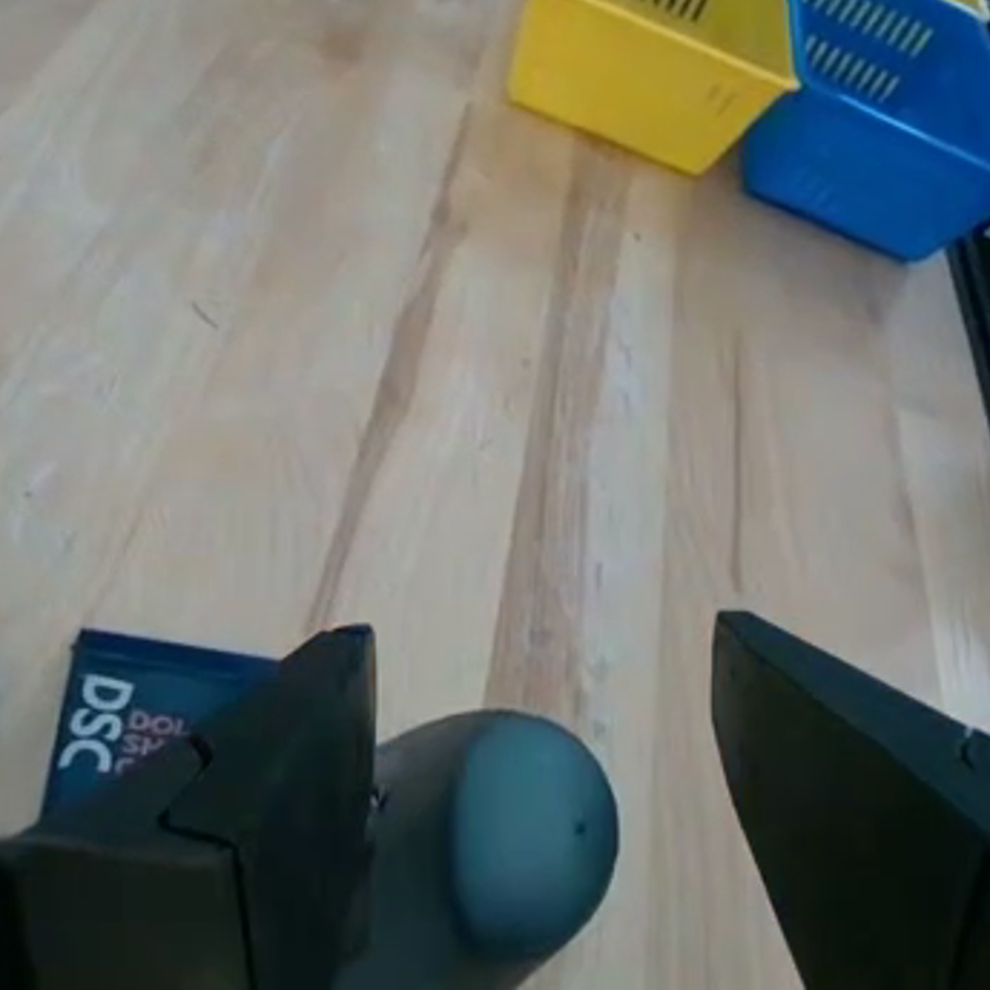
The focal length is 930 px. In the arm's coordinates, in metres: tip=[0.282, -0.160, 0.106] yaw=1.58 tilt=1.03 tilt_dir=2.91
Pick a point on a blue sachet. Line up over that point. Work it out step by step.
Blue sachet: pixel (144, 718)
Where the gripper would land: (301, 877)
Error right in the image ≈ -0.039 m
Error up in the image ≈ 0.027 m
Image right, in the arm's axes = (cos(yaw), sin(yaw)) = (cos(1.58), sin(1.58)) = (-0.009, 1.000)
Image up, in the arm's axes = (-sin(yaw), cos(yaw)) = (-1.000, -0.009)
Move = error right × image right + error up × image up = -0.039 × (-0.009, 1.000) + 0.027 × (-1.000, -0.009) = (-0.027, -0.039) m
Goal = tip + move = (0.282, -0.160) + (-0.027, -0.039) = (0.255, -0.199) m
Distance to move = √((-0.027)² + (-0.039)²) = 0.047 m
Lined up to begin with (within 0.02 m)? 0.047 ≥ 0.02, so no
